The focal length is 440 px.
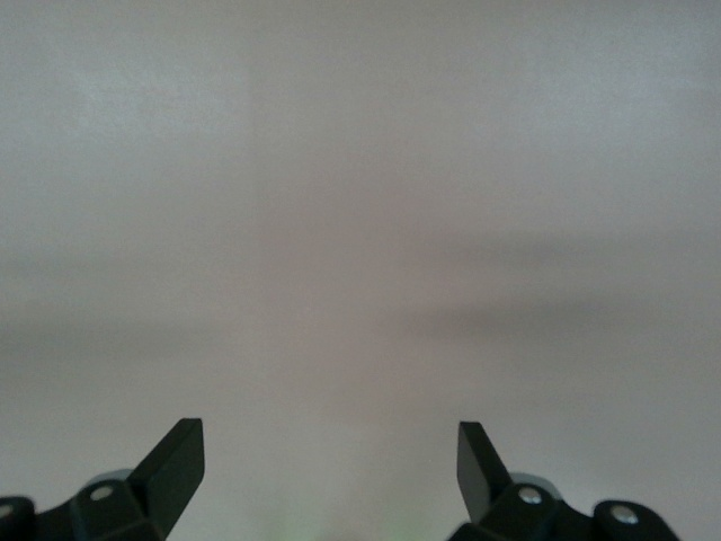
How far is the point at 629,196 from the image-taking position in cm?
49.6

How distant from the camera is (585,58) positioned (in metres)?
0.46

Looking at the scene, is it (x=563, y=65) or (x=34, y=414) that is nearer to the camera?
(x=563, y=65)

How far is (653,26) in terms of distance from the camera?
45.1cm

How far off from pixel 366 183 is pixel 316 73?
0.408 feet

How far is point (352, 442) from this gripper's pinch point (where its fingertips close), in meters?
0.44

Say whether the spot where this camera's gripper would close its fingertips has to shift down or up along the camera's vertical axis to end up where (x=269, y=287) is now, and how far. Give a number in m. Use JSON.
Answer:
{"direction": "up", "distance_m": 0.041}

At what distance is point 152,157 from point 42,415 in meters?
0.36

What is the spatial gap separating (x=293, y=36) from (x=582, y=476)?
2.155 ft

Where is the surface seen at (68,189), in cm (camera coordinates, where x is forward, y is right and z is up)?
(47.5, -32.4, 9.1)

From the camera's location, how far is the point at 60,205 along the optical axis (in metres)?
0.48

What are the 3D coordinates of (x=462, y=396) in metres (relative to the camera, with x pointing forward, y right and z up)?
(0.556, 0.126, -0.158)

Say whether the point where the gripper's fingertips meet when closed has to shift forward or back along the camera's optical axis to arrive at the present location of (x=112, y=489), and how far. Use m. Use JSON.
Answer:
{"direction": "back", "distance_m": 0.056}

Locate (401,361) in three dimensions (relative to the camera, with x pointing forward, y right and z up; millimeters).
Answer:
(541, 47, -110)

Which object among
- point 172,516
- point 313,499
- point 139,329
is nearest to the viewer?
point 172,516

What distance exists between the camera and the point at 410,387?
21.67 inches

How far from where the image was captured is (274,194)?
484 mm

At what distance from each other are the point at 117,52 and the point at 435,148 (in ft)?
1.13

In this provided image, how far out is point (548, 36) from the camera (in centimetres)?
45.0

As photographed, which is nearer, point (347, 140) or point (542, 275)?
point (347, 140)

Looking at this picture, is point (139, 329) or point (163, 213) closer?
point (163, 213)

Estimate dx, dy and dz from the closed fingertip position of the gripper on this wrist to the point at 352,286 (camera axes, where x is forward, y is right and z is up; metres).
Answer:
(0.351, -0.003, 0.043)

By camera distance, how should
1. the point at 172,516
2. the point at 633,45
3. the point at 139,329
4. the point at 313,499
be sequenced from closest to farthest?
the point at 172,516, the point at 633,45, the point at 139,329, the point at 313,499

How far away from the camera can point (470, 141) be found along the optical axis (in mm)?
475

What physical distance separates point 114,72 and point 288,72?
0.590ft

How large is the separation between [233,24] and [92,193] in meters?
0.24

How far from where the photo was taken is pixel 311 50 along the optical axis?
17.59 inches
